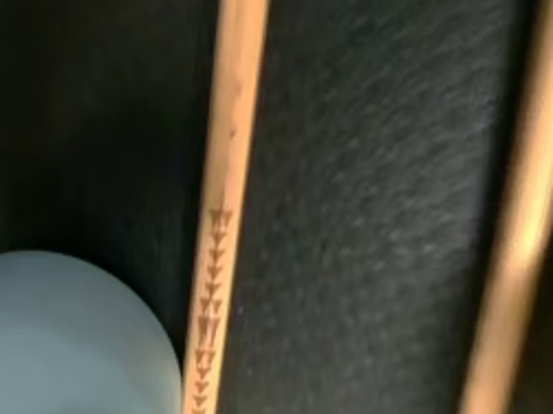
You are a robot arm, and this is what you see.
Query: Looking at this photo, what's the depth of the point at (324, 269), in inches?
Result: 5.3
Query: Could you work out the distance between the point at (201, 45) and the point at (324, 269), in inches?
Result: 1.8
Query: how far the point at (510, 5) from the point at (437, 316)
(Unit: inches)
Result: 2.1
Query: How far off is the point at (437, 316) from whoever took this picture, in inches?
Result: 5.3
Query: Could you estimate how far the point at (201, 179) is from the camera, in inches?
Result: 5.2
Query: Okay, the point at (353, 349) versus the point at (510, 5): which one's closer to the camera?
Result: point at (510, 5)
